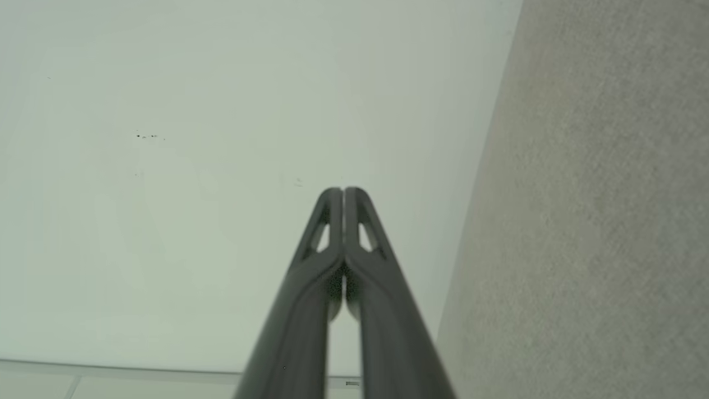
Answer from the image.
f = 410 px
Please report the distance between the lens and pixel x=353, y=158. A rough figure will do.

Looks like 67cm.

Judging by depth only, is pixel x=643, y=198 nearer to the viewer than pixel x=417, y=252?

Yes

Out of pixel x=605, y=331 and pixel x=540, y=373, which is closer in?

Pixel x=605, y=331.

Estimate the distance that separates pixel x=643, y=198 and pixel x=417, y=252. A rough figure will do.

I'd say 63cm.

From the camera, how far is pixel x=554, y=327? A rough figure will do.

Depth: 26cm.

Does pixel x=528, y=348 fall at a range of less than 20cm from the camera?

No

